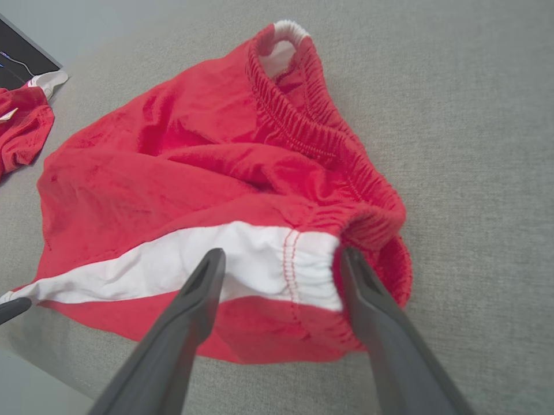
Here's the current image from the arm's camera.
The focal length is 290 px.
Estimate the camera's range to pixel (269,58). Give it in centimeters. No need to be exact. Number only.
16
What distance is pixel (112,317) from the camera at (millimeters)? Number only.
177
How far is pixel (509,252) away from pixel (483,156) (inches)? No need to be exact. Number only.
2
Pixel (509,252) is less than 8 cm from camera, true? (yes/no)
no
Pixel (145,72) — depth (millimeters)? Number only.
318
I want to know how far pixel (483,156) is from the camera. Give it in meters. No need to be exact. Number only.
0.13
